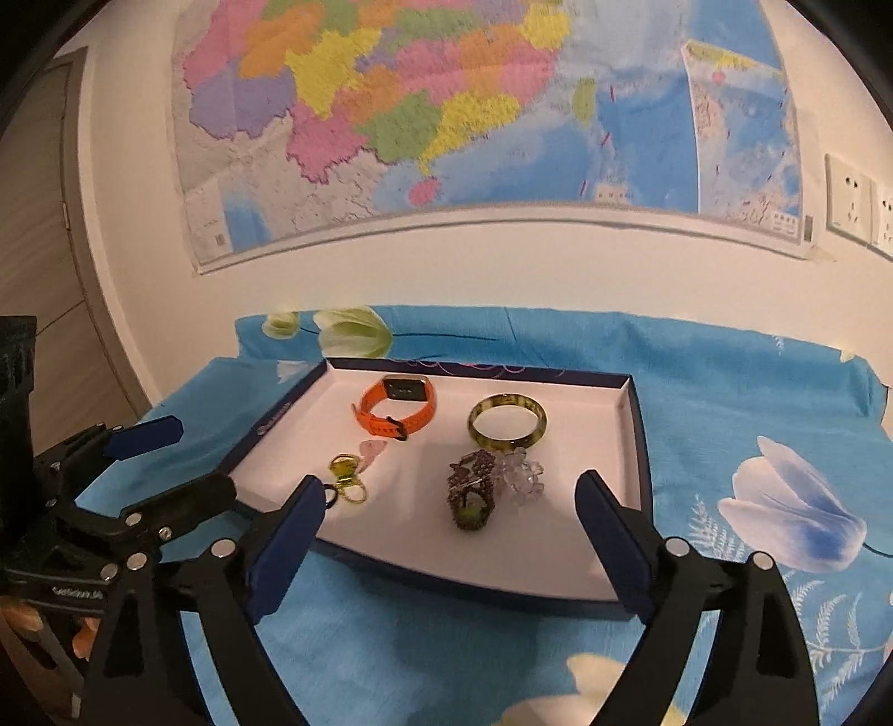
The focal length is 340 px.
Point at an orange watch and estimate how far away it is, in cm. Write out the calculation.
Location: (392, 386)
Opposite edges: (367, 431), (429, 380)
Apparent span = √((429 − 367)² + (431 − 380)²) = 80 px
True span ≈ 6.8 cm
Distance = focal length × true span ÷ apparent span = 340 × 6.8 ÷ 80 = 28.9 cm
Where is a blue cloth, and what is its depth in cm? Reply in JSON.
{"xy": [361, 649], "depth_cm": 13.6}
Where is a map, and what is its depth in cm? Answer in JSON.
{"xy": [317, 114], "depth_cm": 28.8}
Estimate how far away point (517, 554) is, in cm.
17.6
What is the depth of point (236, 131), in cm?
32.3
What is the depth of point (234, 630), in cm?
4.0
